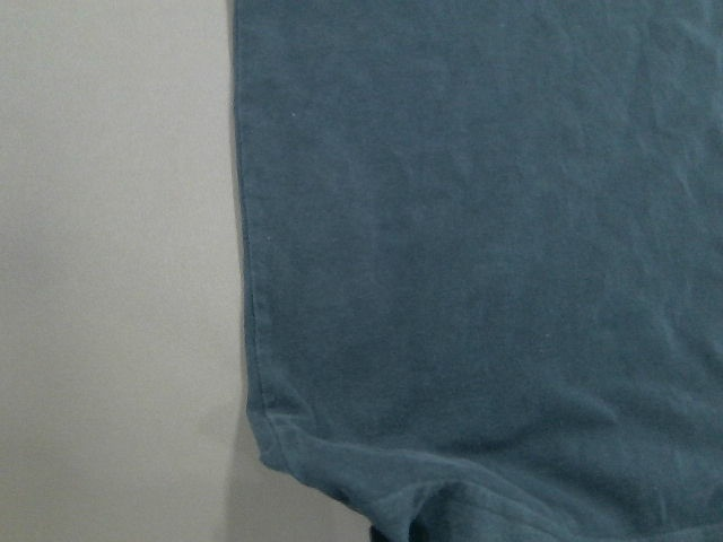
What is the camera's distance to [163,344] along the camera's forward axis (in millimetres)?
186

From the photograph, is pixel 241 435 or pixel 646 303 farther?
pixel 646 303

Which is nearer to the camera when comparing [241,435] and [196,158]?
[241,435]

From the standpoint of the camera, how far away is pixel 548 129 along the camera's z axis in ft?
0.768

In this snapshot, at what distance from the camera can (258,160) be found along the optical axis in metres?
0.208

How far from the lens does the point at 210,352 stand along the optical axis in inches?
7.42

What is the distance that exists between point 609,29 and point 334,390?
21.6cm

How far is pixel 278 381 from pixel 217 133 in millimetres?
100

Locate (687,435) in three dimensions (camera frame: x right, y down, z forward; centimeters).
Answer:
(13.0, 6.4, 20.8)

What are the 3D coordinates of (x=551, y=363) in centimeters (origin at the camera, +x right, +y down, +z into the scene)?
(7.5, 3.5, 20.7)

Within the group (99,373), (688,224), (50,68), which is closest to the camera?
(99,373)

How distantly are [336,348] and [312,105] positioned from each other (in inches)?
3.97

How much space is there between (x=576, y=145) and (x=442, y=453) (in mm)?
146

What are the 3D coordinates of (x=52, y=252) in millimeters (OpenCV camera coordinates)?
(-111, -8, 187)

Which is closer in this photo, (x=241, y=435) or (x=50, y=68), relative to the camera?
(x=241, y=435)

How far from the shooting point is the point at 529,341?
0.207 m

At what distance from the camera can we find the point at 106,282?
18.8cm

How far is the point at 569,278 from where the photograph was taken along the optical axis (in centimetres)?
21.7

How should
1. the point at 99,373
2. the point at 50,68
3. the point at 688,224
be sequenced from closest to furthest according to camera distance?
the point at 99,373
the point at 50,68
the point at 688,224

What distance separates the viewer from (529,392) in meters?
0.202

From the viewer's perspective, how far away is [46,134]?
197 mm

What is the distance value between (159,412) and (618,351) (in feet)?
0.581

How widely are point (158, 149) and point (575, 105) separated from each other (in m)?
0.182
